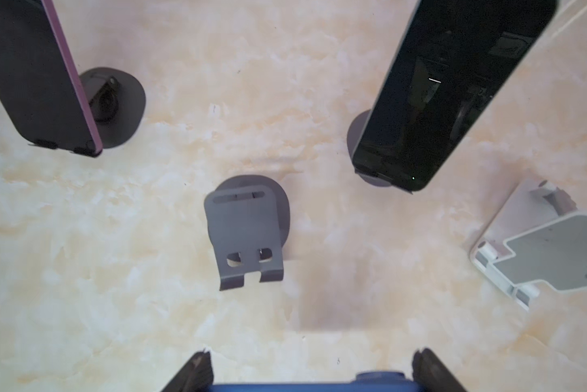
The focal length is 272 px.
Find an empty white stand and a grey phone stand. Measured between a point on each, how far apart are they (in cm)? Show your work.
Empty white stand: pixel (566, 254), depth ≈ 21.5 cm
Grey phone stand: pixel (244, 238), depth ≈ 23.7 cm
Difference across the image ≈ 26.0 cm
Depth difference = 23.7 - 21.5 = 2.2 cm
Distance = √(difference across the image² + depth difference²) = √(26.0² + 2.2²) = 26.1 cm
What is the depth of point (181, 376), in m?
0.08
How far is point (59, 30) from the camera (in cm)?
19.1
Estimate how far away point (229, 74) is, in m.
0.30
